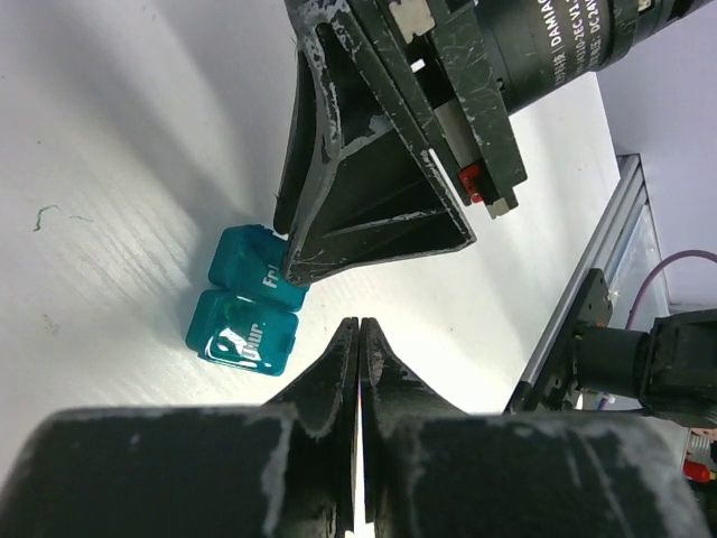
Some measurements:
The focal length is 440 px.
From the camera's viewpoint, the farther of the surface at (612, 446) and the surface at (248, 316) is the surface at (248, 316).
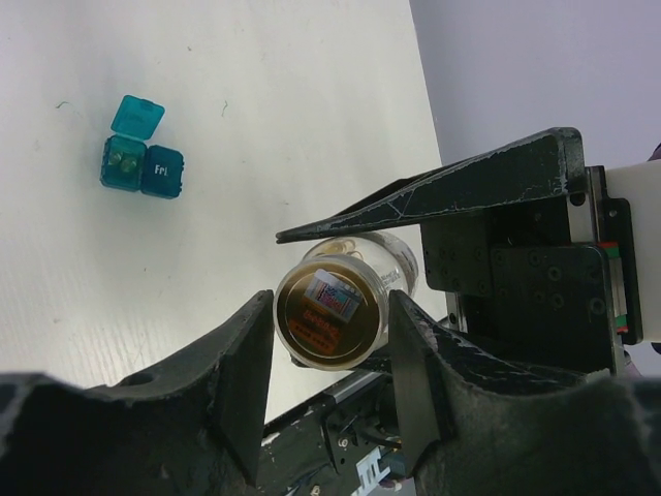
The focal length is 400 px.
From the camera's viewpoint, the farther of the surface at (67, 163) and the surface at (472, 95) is the surface at (472, 95).
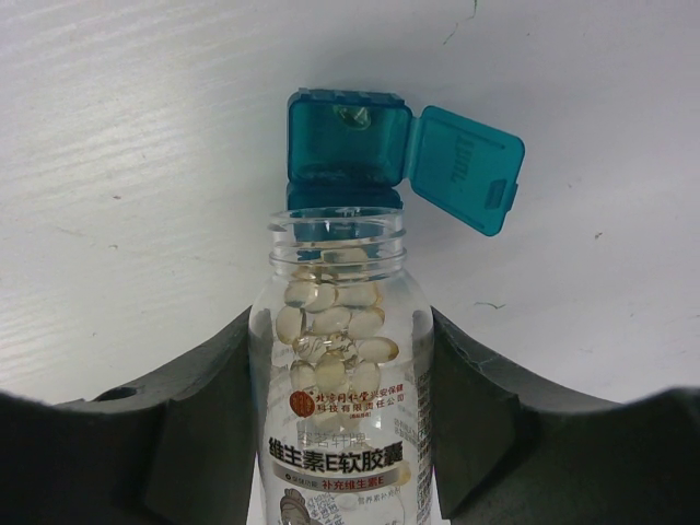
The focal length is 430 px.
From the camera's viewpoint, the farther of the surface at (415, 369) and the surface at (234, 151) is the surface at (234, 151).
